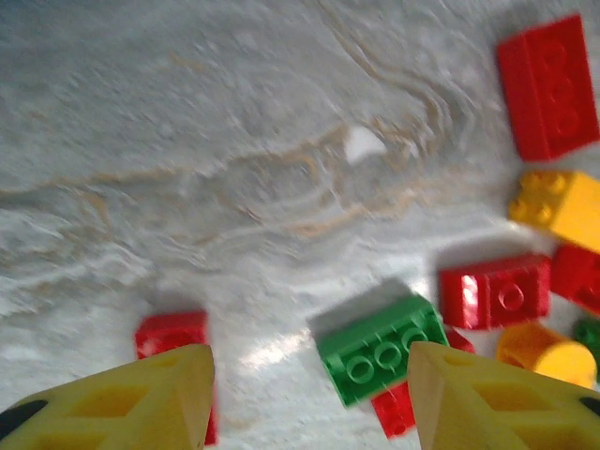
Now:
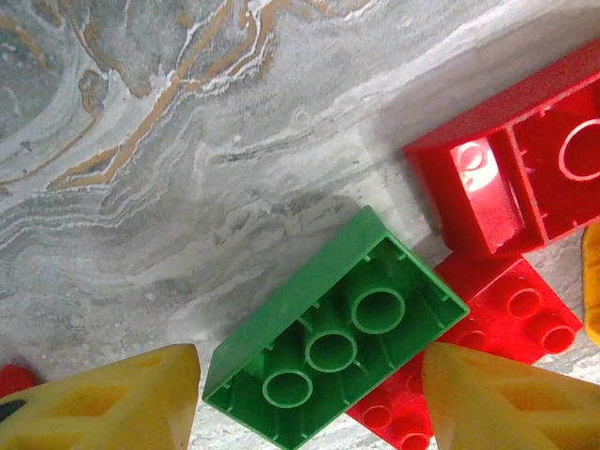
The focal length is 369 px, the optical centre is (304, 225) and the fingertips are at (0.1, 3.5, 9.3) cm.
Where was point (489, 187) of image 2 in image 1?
[472, 298]
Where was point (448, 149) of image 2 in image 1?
[461, 276]
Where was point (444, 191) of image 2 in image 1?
[451, 295]
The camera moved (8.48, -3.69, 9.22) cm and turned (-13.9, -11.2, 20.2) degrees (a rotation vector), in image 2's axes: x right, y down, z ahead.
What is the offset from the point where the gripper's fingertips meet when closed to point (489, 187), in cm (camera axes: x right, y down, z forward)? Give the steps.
In image 1: (472, 298)
Lens distortion: small
Corrected for the turn = (472, 298) rotated by (13.9, 11.2, -20.2) degrees = (569, 129)
Parallax in x = 569 - 489 = 80 px
Pixels from centre = 569 - 304 = 265 px
Depth = (focal length * move right - pixels from centre * move ahead) / parallax = (369 * 8.48 - 265 * 9.22) / 80 = (3129.12 - 2443.3) / 80 = 685.82 / 80 = 8.6 cm
Right of the camera = (x - centre x) * depth / focal length = (489 - 304) * 8.6 / 369 = 4.3 cm
Down from the camera = (y - centre y) * depth / focal length = (187 - 225) * 8.6 / 369 = -0.9 cm
From the fingertips = (right, down, depth) - fingertips = (4.3, -0.9, 8.6) - (0.1, 3.5, 9.3) = (4.2, -4.4, -0.7) cm
If I closed now, would that point be between the fingertips? no
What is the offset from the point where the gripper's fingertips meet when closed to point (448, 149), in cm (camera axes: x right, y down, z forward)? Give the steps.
In image 1: (461, 276)
Lens distortion: small
Corrected for the turn = (461, 276) rotated by (13.9, 11.2, -20.2) degrees = (550, 109)
Parallax in x = 550 - 448 = 102 px
Pixels from centre = 550 - 304 = 246 px
Depth = (focal length * move right - pixels from centre * move ahead) / parallax = (369 * 8.48 - 246 * 9.22) / 102 = (3129.12 - 2268.12) / 102 = 861 / 102 = 8.4 cm
Right of the camera = (x - centre x) * depth / focal length = (448 - 304) * 8.4 / 369 = 3.3 cm
Down from the camera = (y - centre y) * depth / focal length = (149 - 225) * 8.4 / 369 = -1.7 cm
From the fingertips = (right, down, depth) - fingertips = (3.3, -1.7, 8.4) - (0.1, 3.5, 9.3) = (3.2, -5.2, -0.9) cm
If I closed now, would that point be between the fingertips? no
